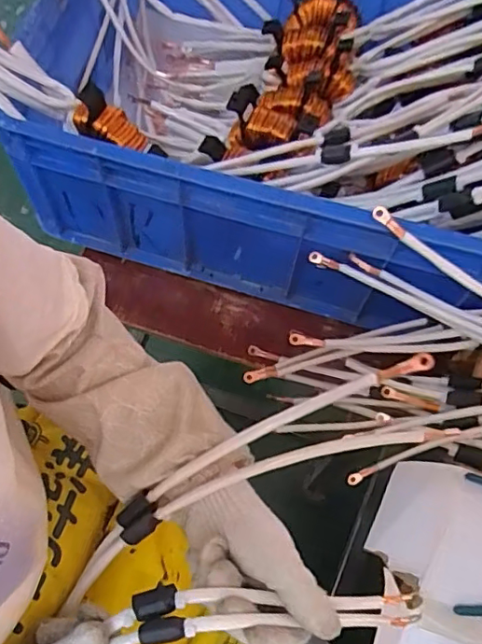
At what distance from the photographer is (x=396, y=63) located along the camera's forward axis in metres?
0.762

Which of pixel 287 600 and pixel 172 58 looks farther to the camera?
pixel 172 58

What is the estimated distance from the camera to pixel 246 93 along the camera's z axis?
73.9 cm

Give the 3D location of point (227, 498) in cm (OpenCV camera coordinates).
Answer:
(-1.1, 12.8, 38.1)

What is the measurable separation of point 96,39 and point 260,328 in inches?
17.73

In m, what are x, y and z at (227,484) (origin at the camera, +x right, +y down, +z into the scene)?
(-0.010, 0.119, 0.385)

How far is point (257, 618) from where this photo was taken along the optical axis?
0.339 meters

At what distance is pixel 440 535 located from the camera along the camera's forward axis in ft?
1.646

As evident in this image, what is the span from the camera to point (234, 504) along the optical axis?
1.246ft

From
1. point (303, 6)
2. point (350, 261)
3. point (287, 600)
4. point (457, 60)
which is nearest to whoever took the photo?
point (287, 600)

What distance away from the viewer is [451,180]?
59.7 cm

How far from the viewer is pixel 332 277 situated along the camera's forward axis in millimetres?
693

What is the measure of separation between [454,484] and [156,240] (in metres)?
0.453

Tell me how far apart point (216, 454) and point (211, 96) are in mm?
595

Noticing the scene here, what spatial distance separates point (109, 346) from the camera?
1.322 ft

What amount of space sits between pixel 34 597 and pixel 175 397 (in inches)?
7.41

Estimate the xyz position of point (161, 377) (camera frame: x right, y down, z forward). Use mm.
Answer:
(-62, 45, 414)

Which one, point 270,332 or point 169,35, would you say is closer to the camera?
point 270,332

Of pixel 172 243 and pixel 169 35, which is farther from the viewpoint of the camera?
pixel 169 35

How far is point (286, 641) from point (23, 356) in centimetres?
25.6

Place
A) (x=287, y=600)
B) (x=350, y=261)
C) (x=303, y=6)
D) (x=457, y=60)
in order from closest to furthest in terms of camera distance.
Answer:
(x=287, y=600), (x=350, y=261), (x=457, y=60), (x=303, y=6)

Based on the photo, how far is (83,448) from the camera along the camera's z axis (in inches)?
18.02

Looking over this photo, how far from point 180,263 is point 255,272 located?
0.332 feet
